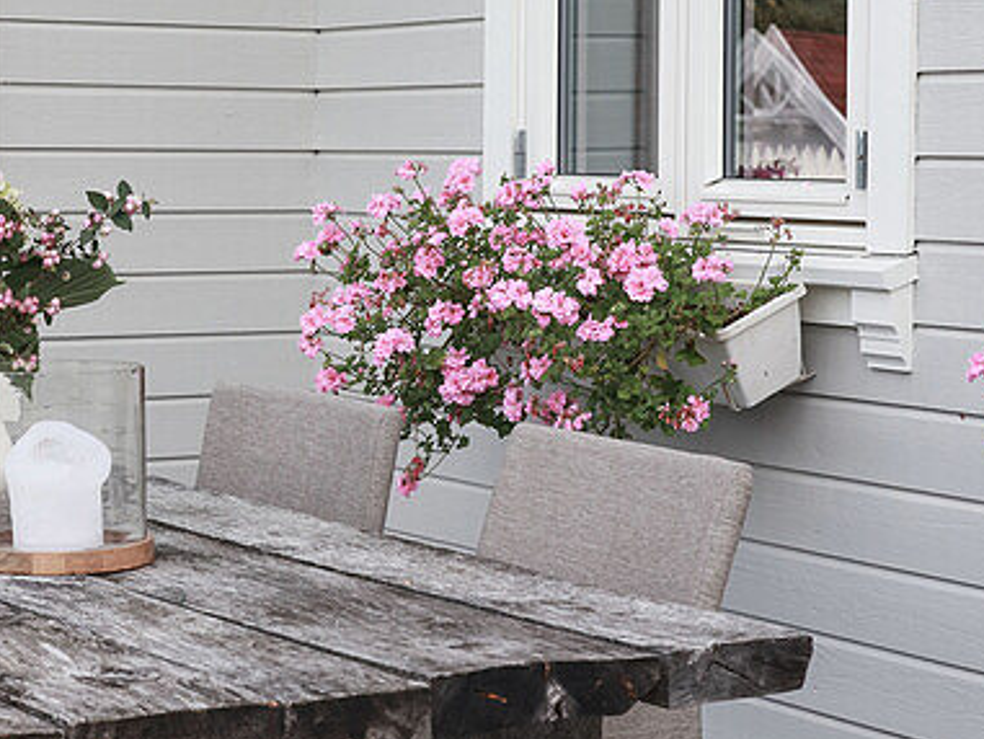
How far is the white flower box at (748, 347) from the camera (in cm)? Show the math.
Opposite edges: (801, 285), (713, 397)
True size ≈ 22.3 cm
Apparent size = √((801 - 713)² + (397 - 285)²) = 142 px
Focal length ≈ 2470 px
Depth = focal length × true size / apparent size = 2470 × 22.3 / 142 = 387.9 cm
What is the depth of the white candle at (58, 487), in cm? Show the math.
Opposite edges: (57, 420), (57, 554)
True size ≈ 14.2 cm
Apparent size = 554 - 420 = 134 px
Depth = focal length × true size / apparent size = 2470 × 14.2 / 134 = 261.7 cm
